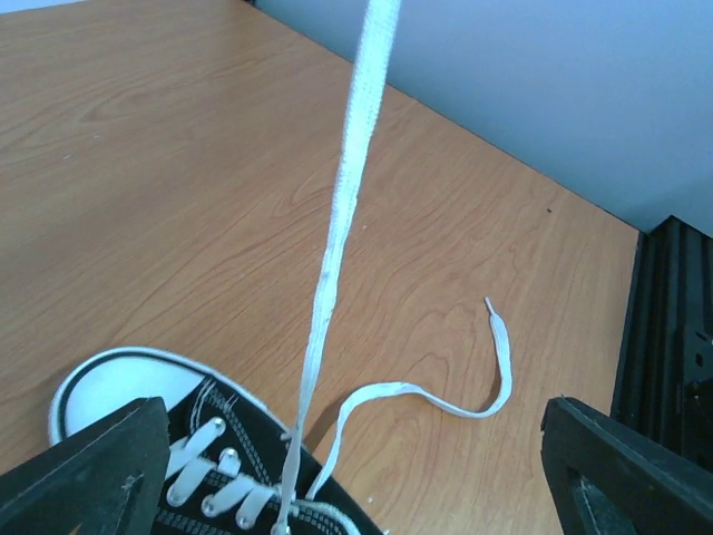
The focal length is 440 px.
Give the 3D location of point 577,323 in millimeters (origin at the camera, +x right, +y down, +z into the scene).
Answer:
(207, 50, 399)

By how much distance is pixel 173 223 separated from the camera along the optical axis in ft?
1.125

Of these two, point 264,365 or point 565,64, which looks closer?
point 264,365

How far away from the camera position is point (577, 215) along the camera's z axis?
1.697ft

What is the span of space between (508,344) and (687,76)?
0.402 meters

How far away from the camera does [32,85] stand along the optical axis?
0.402 meters

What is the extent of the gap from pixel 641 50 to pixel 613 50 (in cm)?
2.8

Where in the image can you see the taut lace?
(343, 201)

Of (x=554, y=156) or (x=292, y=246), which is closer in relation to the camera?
(x=292, y=246)

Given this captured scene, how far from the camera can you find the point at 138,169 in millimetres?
370

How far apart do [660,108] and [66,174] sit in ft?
2.083

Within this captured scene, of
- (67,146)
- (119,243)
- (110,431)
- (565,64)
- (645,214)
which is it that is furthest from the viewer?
(645,214)

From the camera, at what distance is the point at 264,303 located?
319 millimetres

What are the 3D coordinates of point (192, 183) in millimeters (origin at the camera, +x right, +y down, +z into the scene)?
(-139, -75, 377)

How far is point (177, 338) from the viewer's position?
0.932 feet

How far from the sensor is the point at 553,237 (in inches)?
18.64

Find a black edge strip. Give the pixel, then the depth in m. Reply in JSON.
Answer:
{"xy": [668, 323], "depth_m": 0.429}

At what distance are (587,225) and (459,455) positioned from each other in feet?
1.152

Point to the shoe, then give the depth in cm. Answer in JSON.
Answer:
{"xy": [196, 473], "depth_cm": 19.5}

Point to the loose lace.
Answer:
(479, 414)

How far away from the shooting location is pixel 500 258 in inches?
16.80
